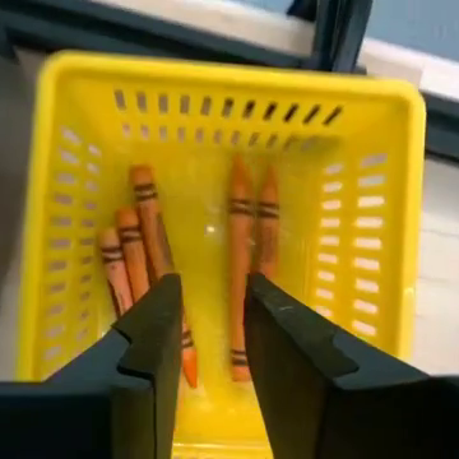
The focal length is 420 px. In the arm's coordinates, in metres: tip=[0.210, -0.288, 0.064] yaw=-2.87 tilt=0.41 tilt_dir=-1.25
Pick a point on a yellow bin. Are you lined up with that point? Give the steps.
Yellow bin: pixel (219, 218)
Going straight down, the gripper lands at: (210, 279)
Error right in the picture ≈ 0.004 m
Error up in the picture ≈ 0.025 m
Picture right, in the arm's axes = (cos(yaw), sin(yaw)) = (cos(-2.87), sin(-2.87)) = (-0.963, -0.268)
Picture up, in the arm's axes = (-sin(yaw), cos(yaw)) = (0.268, -0.963)
Move = error right × picture right + error up × picture up = 0.004 × (-0.963, -0.268) + 0.025 × (0.268, -0.963) = (0.003, -0.025) m
Goal = tip + move = (0.210, -0.288) + (0.003, -0.025) = (0.213, -0.313) m
Length of the move = √(0.003² + (-0.025)²) = 0.025 m
Lined up (within 0.02 m)? 0.025 ≥ 0.02, so no
